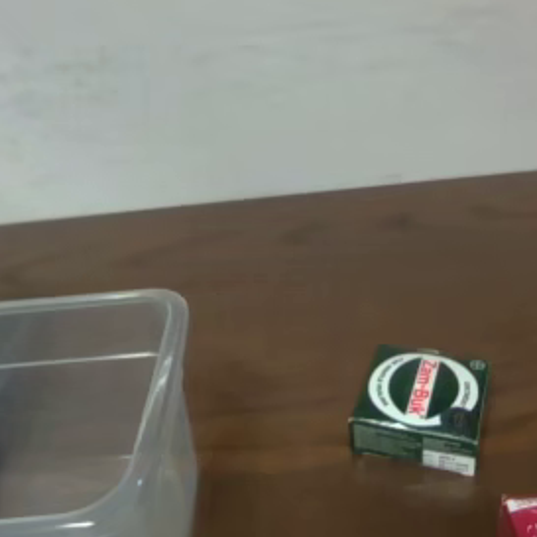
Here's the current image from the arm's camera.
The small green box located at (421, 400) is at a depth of 13 inches.
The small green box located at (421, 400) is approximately 2 inches in width.
